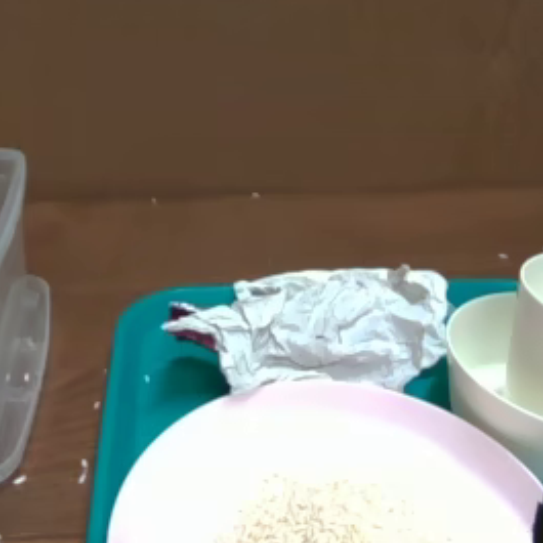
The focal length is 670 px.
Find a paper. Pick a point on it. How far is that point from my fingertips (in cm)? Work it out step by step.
Where the fingertips would meet: pixel (212, 516), depth: about 9.5 cm
Paper: pixel (347, 326), depth: about 35.2 cm
Forward = object depth - fingertip depth = 35.2 - 9.5 = 25.7 cm
Right of the fingertips: about 6.8 cm
Down from the fingertips: about -0.9 cm
Straight-line distance = sqrt(forward^2 + right^2 + down^2) = sqrt(25.7^2 + 6.8^2 + (-0.9)^2) = 26.6 cm
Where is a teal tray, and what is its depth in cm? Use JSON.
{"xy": [146, 404], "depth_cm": 36.3}
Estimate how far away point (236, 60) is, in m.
0.561
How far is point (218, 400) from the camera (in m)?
0.336
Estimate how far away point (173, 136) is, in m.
0.589
